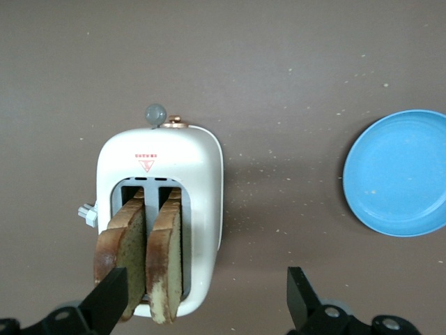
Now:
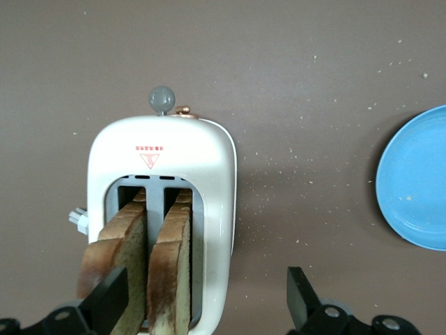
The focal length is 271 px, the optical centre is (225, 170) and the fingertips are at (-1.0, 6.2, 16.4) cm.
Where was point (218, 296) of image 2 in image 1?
[205, 273]
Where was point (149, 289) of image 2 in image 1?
[147, 265]
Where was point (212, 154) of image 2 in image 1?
[197, 159]
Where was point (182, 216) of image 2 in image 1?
[173, 209]
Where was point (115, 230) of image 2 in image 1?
[120, 221]
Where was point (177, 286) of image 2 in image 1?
[168, 262]
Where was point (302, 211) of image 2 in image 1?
[282, 204]
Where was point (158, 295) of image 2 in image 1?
[154, 268]
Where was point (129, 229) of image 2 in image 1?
[131, 220]
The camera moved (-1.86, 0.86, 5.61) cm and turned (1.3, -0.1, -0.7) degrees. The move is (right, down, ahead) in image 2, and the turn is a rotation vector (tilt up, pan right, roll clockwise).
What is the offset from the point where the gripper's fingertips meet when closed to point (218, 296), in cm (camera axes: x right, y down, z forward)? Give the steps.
In image 1: (205, 273)
Lens distortion: small
Corrected for the turn = (205, 273) rotated by (-1.3, 0.1, 0.7) degrees = (204, 280)
Parallax in y = 280 - 296 = -16 px
Pixels from centre = 280 - 170 = 110 px
Depth = (focal length * move down - pixels from centre * move ahead) / parallax = (271 * 0.86 - 110 * 5.61) / (-16) = (233.06 - 617.1) / (-16) = -384.04 / (-16) = 24.0 cm
Right of the camera = (x - centre x) * depth / focal length = (218 - 225) * 24.0 / 271 = -0.6 cm
Down from the camera = (y - centre y) * depth / focal length = (296 - 170) * 24.0 / 271 = 11.2 cm
Offset = (right, down, depth) - fingertips = (-0.6, 11.2, 24.0) - (-1.0, 6.2, 16.4) = (0.4, 5.0, 7.6) cm
Between the fingers? no
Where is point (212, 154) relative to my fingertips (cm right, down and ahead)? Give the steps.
In image 1: (197, 159)
Lens distortion: small, but there's too little parallax to triangulate reliably
Depth ≈ 22.8 cm
Right of the camera = (x - centre x) * depth / focal length = (212 - 225) * 22.8 / 271 = -1.1 cm
Down from the camera = (y - centre y) * depth / focal length = (154 - 170) * 22.8 / 271 = -1.3 cm
Offset = (right, down, depth) - fingertips = (-1.1, -1.3, 22.8) - (-1.0, 6.2, 16.4) = (-0.1, -7.5, 6.4) cm
Between the fingers? no
